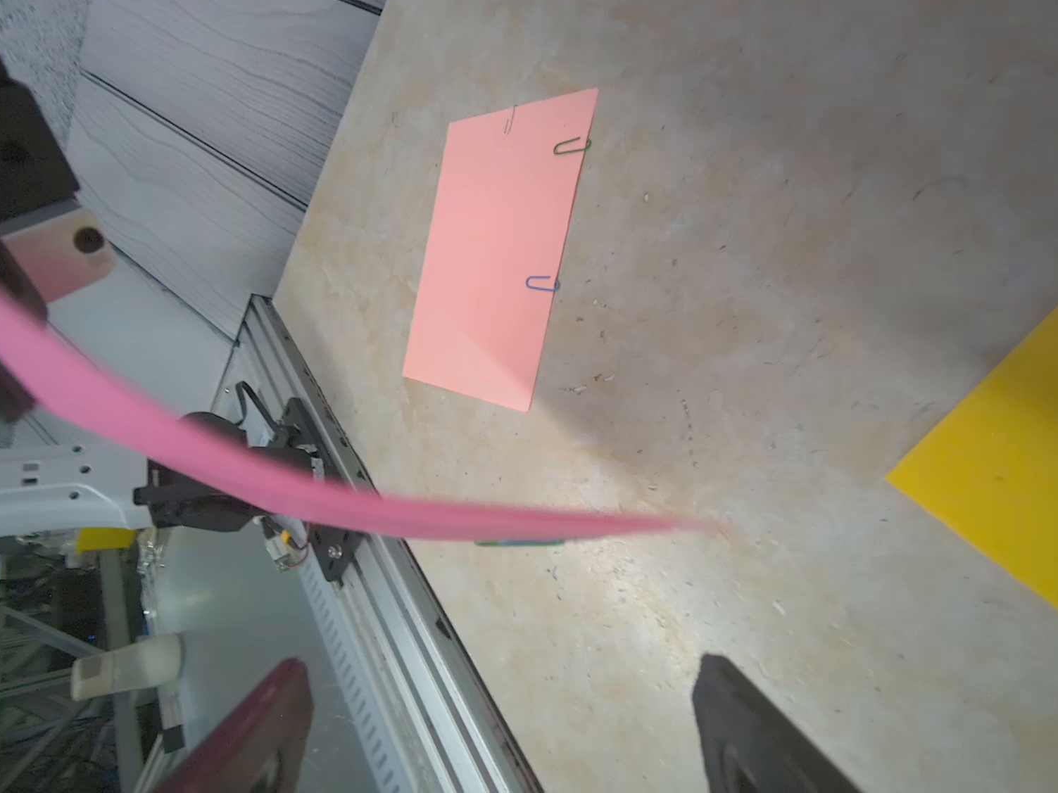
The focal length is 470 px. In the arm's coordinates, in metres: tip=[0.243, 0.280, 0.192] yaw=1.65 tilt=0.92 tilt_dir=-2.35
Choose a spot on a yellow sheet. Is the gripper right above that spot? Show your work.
Yellow sheet: at (1050, 468)
Spot straight below the gripper: (746, 568)
Gap right in the image ≈ 0.103 m
Gap up in the image ≈ 0.041 m
Image right, in the arm's axes = (cos(yaw), sin(yaw)) = (cos(1.65), sin(1.65)) = (-0.079, 0.997)
Image up, in the arm's axes = (-sin(yaw), cos(yaw)) = (-0.997, -0.079)
Move = gap right × image right + gap up × image up = 0.103 × (-0.079, 0.997) + 0.041 × (-0.997, -0.079) = (-0.049, 0.099) m
Goal = tip + move = (0.243, 0.280) + (-0.049, 0.099) = (0.194, 0.379) m
Distance to move = √((-0.049)² + 0.099²) = 0.110 m
Lined up (within 0.02 m)? 0.110 ≥ 0.02, so no
